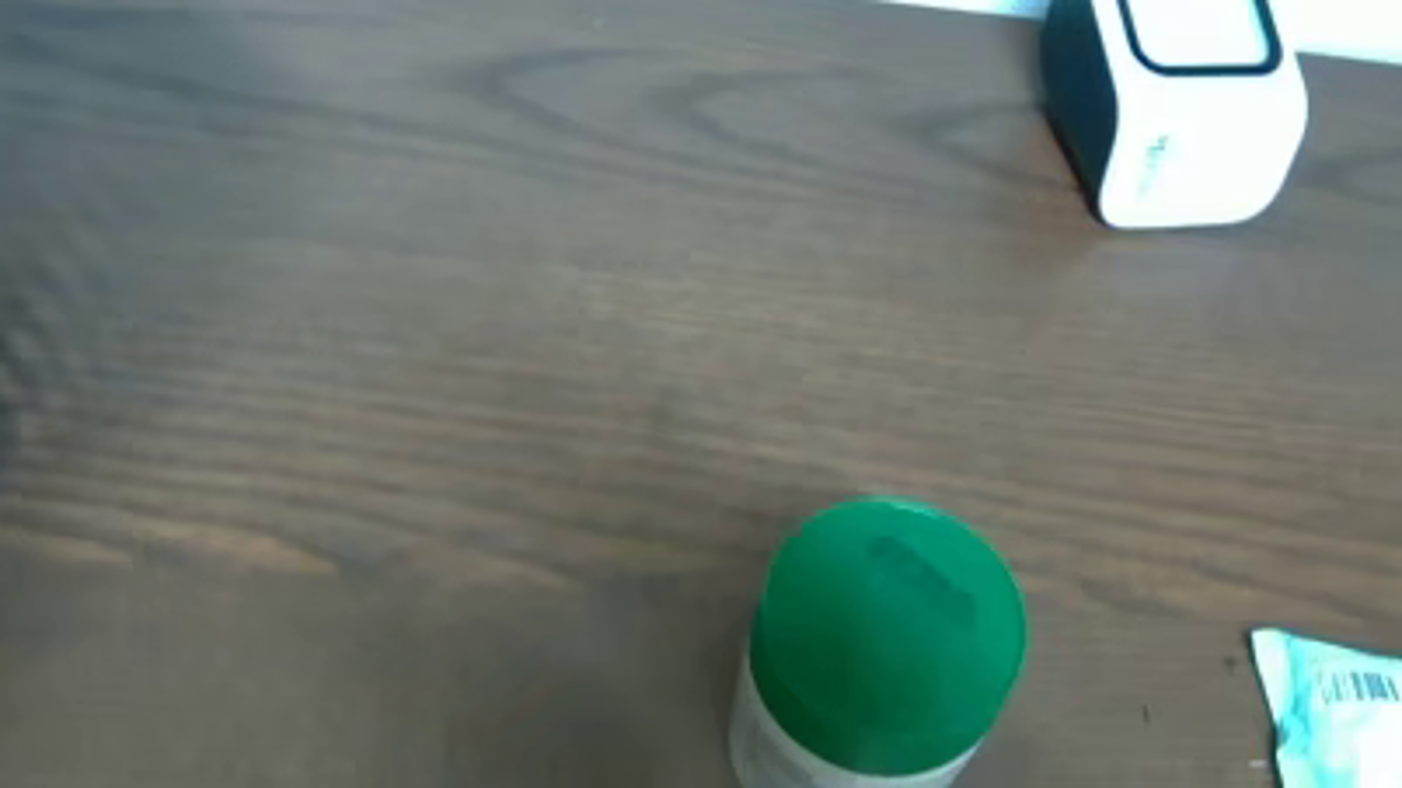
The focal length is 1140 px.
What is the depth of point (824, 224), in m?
0.473
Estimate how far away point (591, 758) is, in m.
0.328
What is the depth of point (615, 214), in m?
0.457
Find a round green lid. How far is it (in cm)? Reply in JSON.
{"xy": [891, 618], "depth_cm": 27.0}
